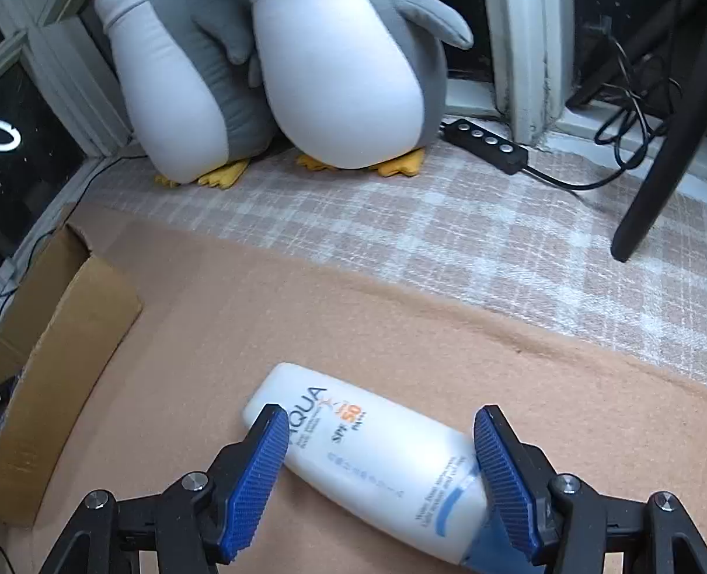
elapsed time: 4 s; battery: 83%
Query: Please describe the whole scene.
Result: A white and blue bottle lies on a brown cardboard surface between two black gripper fingers with blue pads. Behind it, two grey and white plush penguins sit on a checked cloth near a window, with a black control strip and cables to their right. An open cardboard box is at the left.
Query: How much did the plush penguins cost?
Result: Can't tell from the photo.
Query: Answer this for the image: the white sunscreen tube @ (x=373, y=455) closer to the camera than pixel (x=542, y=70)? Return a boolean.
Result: true
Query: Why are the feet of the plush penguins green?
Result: The penguins' feet are not green; they are yellow-orange.
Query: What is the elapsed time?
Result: The elapsed time is 4 s.
